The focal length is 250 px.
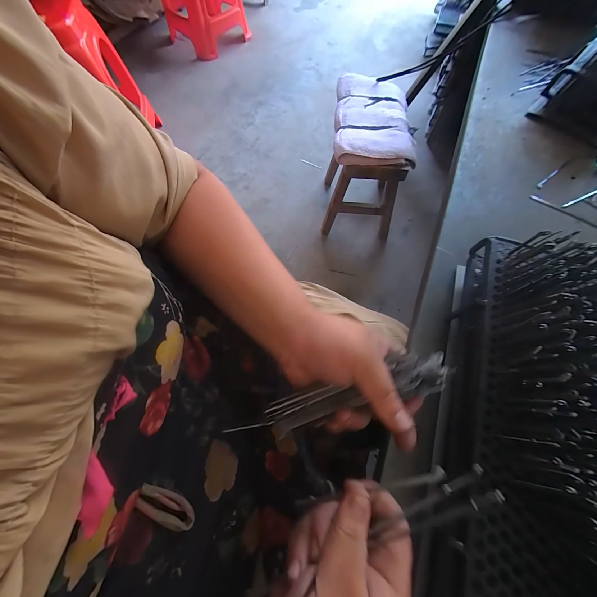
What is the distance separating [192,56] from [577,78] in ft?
5.474

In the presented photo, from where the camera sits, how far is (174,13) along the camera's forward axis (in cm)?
129.7

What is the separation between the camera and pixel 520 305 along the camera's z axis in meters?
0.253

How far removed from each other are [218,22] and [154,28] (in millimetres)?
402

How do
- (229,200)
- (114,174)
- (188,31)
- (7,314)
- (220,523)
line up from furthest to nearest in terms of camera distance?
(188,31) > (229,200) > (220,523) > (114,174) > (7,314)

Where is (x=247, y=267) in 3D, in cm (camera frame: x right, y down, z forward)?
(-5.1, -3.0, 25.0)

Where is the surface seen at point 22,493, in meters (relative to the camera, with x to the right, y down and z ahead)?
(-0.124, 0.087, 0.114)

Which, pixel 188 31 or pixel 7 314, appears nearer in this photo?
pixel 7 314

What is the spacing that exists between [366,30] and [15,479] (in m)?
2.218

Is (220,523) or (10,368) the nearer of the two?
(10,368)

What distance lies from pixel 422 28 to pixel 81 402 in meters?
2.260

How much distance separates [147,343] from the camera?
0.191 meters

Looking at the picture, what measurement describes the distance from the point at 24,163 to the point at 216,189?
151 mm

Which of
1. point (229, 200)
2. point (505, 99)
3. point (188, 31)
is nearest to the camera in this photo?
point (229, 200)

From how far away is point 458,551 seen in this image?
18.9 cm

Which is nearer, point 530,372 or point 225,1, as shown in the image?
point 530,372

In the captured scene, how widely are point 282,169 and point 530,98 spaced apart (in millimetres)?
877

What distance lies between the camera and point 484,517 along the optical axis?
197 mm

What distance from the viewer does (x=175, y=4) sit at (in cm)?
126.1

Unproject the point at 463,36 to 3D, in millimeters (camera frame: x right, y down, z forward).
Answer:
(574, -910, 881)

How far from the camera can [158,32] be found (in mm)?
1419

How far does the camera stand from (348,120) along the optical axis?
2.528 feet

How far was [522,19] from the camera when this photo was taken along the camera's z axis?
2.000ft
